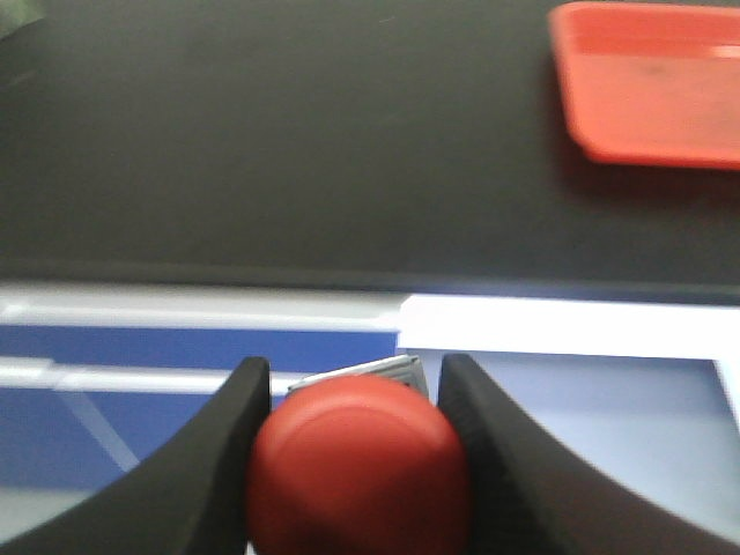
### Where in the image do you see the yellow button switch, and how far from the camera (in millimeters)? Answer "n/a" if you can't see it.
n/a

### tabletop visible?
yes

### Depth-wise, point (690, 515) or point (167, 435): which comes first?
point (167, 435)

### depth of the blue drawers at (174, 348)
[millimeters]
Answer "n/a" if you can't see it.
609 millimetres

